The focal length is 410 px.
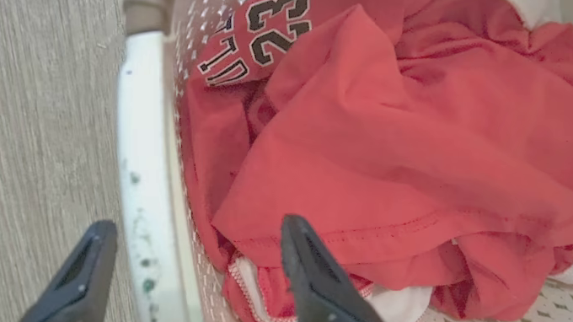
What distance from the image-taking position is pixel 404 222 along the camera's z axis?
0.632 ft

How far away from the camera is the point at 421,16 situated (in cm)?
22.1

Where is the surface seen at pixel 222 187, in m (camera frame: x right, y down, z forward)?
(-0.032, 0.013, 0.204)

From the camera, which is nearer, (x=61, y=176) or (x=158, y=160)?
(x=158, y=160)

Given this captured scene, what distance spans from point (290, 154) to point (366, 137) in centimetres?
3.1

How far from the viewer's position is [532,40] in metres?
0.235

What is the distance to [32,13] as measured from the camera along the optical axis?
215 mm

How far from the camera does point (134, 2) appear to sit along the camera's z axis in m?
0.084

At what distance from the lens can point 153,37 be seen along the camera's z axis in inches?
3.27

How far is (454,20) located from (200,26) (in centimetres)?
13.6

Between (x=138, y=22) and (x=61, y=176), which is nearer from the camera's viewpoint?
(x=138, y=22)

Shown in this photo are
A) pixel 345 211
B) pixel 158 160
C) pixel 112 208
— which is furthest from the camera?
pixel 112 208

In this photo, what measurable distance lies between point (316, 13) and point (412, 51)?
0.059 metres

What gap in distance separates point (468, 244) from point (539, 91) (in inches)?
3.39

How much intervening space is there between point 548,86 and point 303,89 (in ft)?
0.454

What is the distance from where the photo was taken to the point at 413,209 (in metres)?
0.192

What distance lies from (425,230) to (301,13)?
0.112 metres

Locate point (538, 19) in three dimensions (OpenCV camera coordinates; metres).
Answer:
(0.131, -0.074, 0.240)

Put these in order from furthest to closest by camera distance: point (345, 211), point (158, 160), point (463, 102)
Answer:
point (463, 102) → point (345, 211) → point (158, 160)

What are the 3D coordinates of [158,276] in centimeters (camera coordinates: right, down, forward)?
(-2.3, 2.1, 7.1)

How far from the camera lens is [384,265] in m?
0.196

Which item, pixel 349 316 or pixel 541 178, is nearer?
pixel 349 316

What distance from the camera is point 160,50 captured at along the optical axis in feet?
0.271
